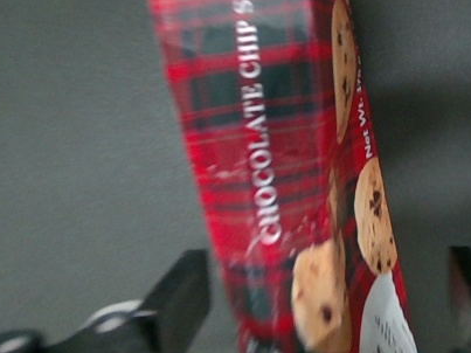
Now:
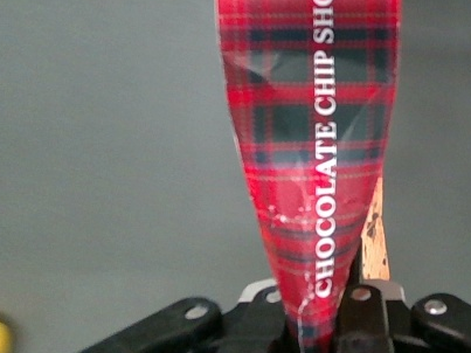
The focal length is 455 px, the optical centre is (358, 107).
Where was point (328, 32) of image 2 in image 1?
moved
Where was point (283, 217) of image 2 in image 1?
moved
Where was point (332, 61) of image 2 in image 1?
moved
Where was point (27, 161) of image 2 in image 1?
out of view
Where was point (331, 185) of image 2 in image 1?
moved
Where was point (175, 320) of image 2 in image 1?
on the gripper
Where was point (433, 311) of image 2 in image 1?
on the gripper
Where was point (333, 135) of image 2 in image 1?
moved
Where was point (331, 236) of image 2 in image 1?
moved
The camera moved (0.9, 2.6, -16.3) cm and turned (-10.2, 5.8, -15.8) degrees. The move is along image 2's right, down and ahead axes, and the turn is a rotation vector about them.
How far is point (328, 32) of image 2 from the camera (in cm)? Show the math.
In image 1: it moved, so can't triangulate
Estimated depth ≈ 8.7 cm
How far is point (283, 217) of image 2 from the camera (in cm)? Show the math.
In image 1: it moved, so can't triangulate
Estimated depth ≈ 9.2 cm
